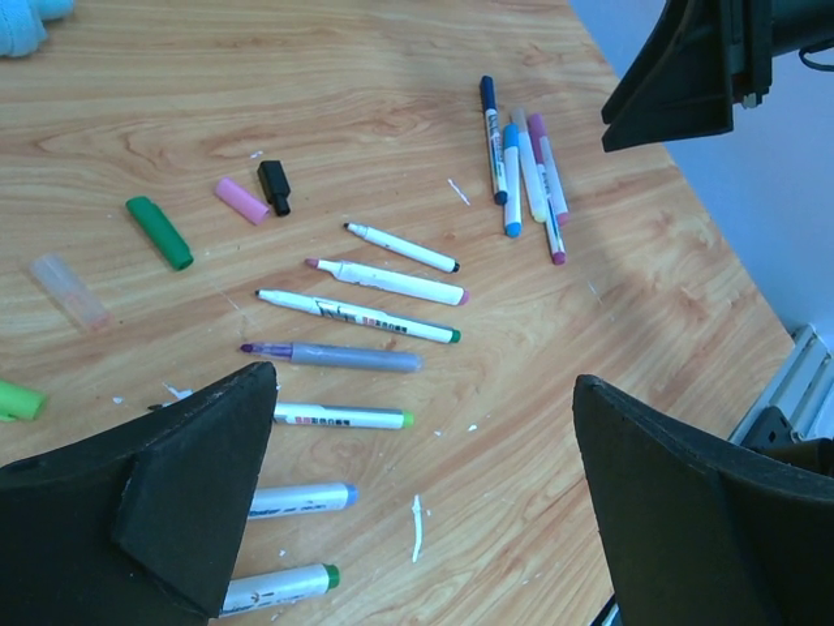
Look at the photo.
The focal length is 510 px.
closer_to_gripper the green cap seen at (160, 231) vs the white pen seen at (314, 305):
The white pen
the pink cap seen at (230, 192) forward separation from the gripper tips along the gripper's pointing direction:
16 centimeters
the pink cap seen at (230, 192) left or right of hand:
Left
